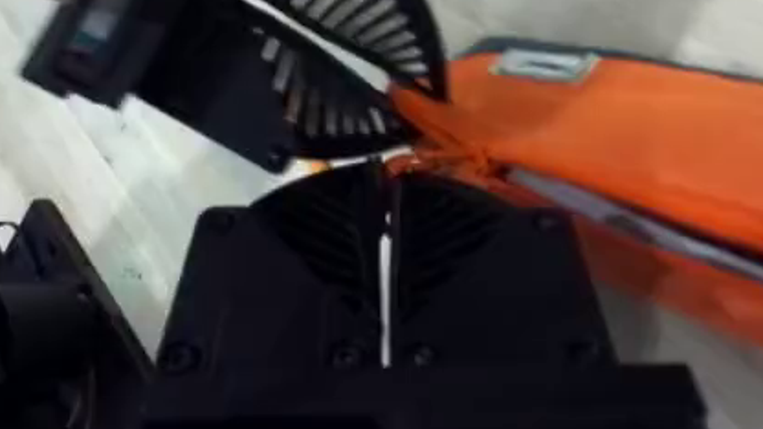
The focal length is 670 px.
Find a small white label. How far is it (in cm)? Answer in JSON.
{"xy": [543, 65], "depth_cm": 26.1}
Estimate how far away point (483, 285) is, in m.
0.13
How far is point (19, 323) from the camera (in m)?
0.40
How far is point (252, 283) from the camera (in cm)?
13.4
